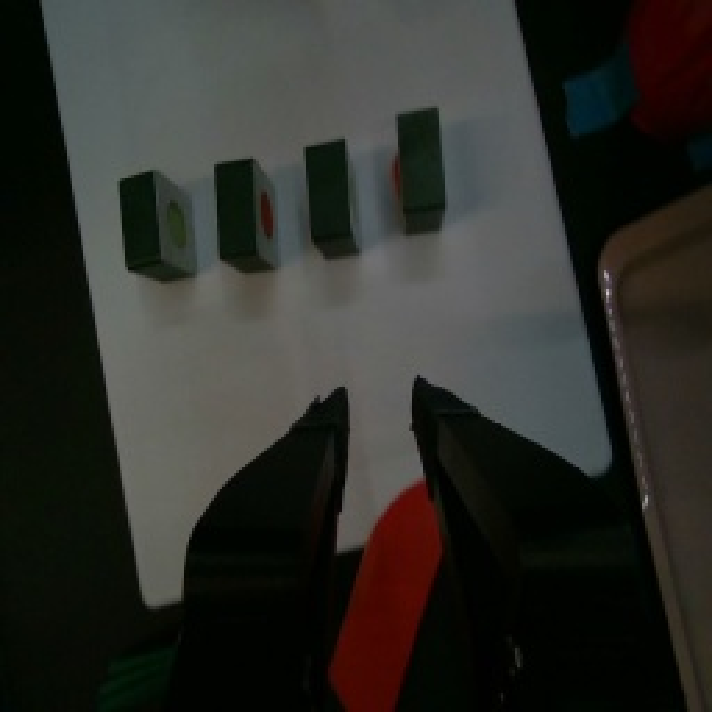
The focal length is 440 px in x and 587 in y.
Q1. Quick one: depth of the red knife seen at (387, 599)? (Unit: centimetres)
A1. Approximately 23.6 centimetres.

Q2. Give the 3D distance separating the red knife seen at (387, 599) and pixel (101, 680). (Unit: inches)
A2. Approximately 7.0 inches.

